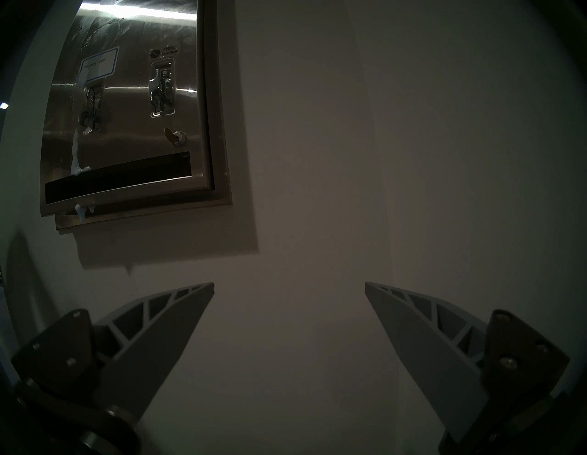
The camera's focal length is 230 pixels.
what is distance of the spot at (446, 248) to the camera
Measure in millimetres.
Estimated at 349 mm.
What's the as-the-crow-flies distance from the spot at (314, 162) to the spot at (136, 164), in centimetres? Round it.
I'd say 27 cm.
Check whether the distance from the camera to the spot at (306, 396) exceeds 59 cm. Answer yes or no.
No
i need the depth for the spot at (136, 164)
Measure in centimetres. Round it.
About 29 cm from the camera.
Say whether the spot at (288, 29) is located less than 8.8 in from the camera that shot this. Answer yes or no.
No
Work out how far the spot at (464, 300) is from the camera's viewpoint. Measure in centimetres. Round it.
Looks like 35 cm.
